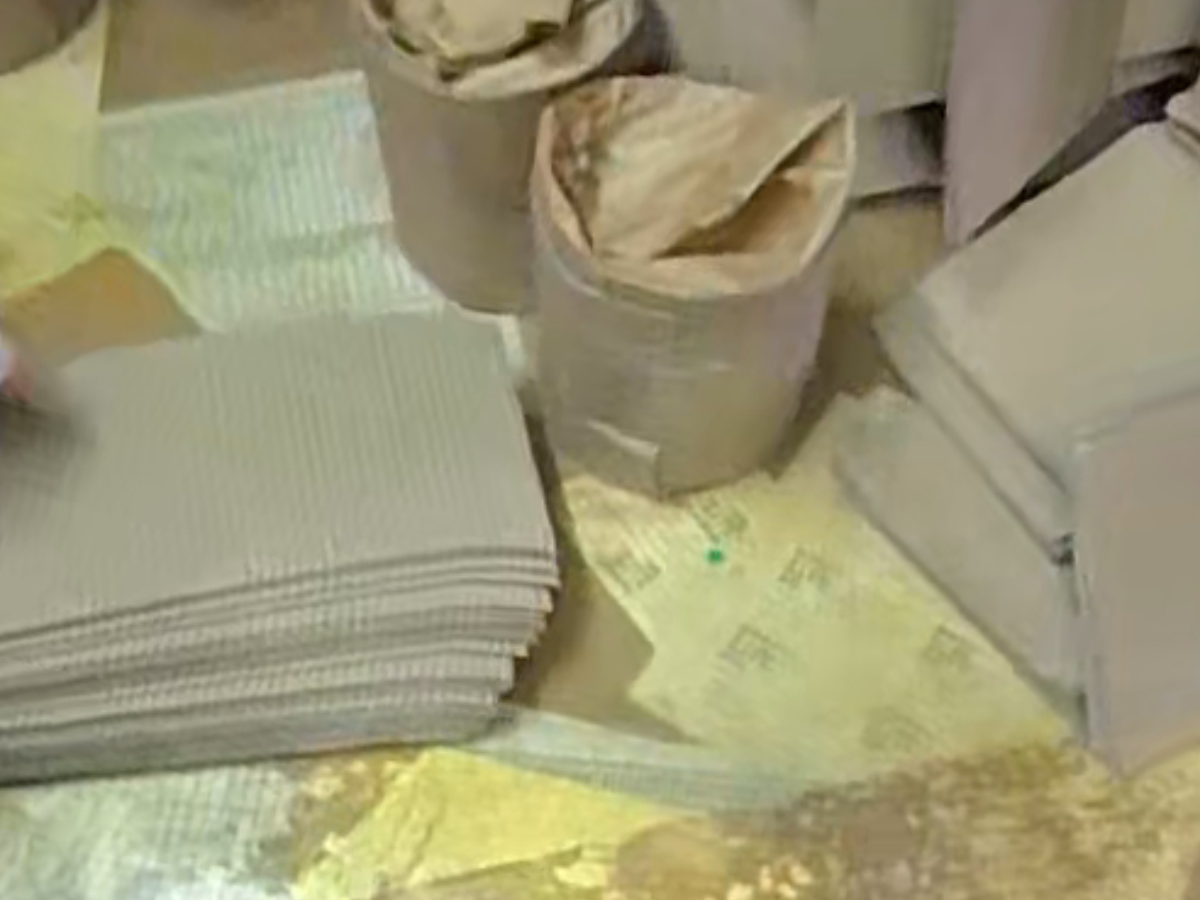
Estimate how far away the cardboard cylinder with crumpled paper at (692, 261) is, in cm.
53.6
